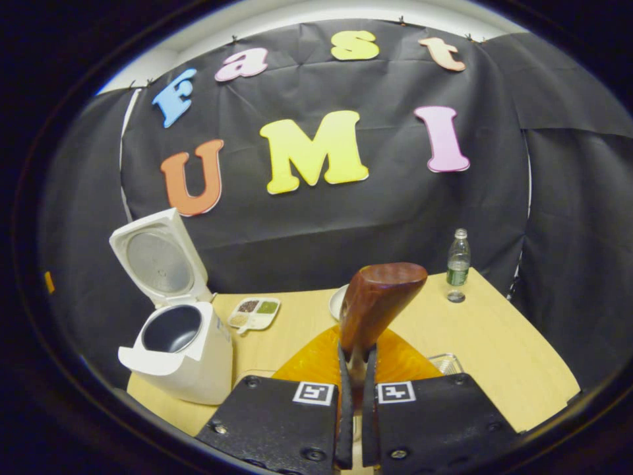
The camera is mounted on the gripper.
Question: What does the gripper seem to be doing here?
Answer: It seems to be holding a brown, wooden-looking object above the table.

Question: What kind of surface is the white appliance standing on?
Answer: A light wooden table

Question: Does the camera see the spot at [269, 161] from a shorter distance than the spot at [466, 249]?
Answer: Nope

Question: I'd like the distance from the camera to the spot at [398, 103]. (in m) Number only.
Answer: 0.611

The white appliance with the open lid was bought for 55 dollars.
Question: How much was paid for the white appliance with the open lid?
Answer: 55 dollars

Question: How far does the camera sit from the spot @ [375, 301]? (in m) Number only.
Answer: 0.076

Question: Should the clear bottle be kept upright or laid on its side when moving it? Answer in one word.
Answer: Upright

